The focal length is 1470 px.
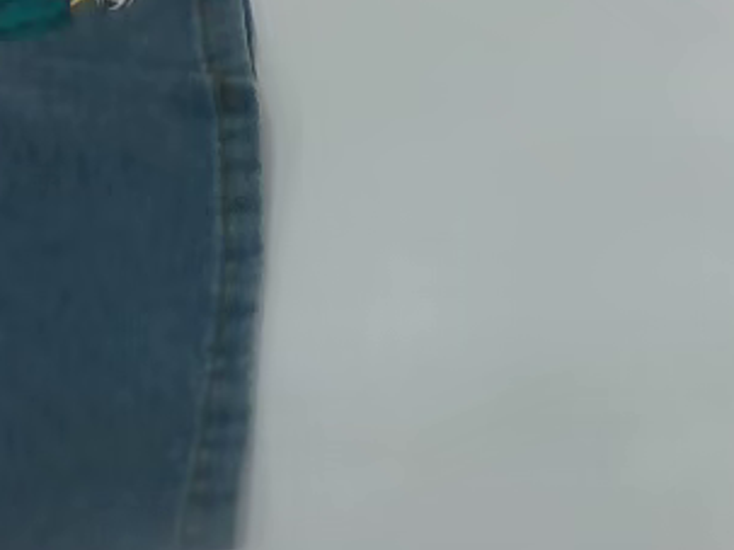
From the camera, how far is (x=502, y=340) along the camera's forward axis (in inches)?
19.42

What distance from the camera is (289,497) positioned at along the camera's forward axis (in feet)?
1.529

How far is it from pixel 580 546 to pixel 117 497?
146mm

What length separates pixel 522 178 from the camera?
1.739 ft

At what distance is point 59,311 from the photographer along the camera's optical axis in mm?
507

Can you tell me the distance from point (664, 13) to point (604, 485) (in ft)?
0.665

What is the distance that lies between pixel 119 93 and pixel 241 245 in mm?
84

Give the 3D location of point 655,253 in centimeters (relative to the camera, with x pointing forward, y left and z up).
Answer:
(50.8, -10.0, 0.8)

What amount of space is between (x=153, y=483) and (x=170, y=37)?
191 mm

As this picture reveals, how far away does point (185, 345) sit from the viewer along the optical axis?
49.7 cm

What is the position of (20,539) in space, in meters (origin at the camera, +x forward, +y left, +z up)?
(0.462, 0.108, -0.083)

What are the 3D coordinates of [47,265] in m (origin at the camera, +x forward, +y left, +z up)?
(0.519, 0.111, 0.003)

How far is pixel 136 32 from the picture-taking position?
576 millimetres

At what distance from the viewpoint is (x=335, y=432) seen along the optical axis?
1.569 feet

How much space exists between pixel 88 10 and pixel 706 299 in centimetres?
26.5

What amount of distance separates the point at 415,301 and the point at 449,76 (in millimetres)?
102

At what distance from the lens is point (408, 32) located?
0.573 m

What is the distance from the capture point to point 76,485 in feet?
1.541
